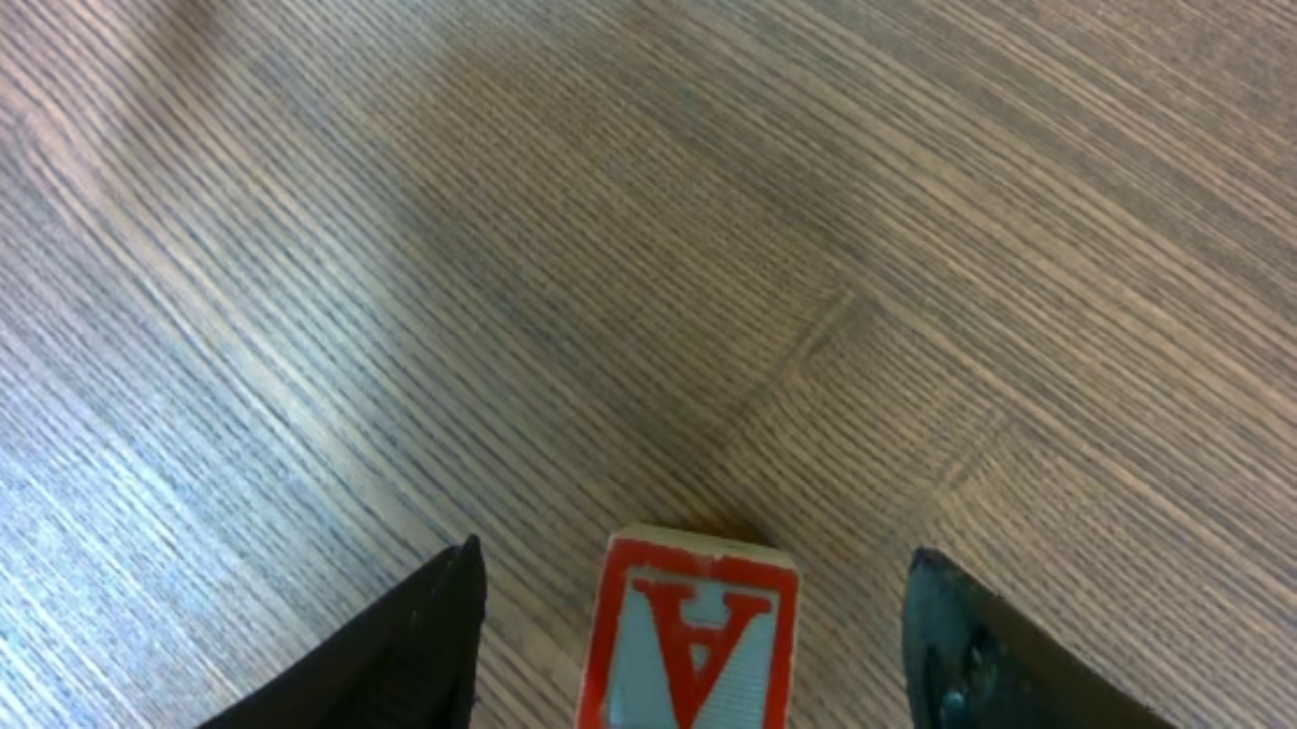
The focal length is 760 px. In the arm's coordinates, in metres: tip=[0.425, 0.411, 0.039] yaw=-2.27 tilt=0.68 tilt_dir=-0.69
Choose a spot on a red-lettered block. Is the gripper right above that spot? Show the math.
Red-lettered block: pixel (697, 648)
Where the gripper would land: (694, 573)
Gap right in the picture ≈ 0.001 m
Gap up in the picture ≈ -0.010 m
Picture right, in the arm's axes = (cos(yaw), sin(yaw)) = (cos(-2.27), sin(-2.27)) = (-0.644, -0.765)
Picture up, in the arm's axes = (-sin(yaw), cos(yaw)) = (0.765, -0.644)
Move = gap right × picture right + gap up × picture up = 0.001 × (-0.644, -0.765) + (-0.010) × (0.765, -0.644) = (-0.008, 0.006) m
Target = tip + move = (0.425, 0.411) + (-0.008, 0.006) = (0.417, 0.417) m
Distance to move = √((-0.008)² + 0.006²) = 0.010 m
Lined up (within 0.02 m)? 0.010 < 0.02, so yes
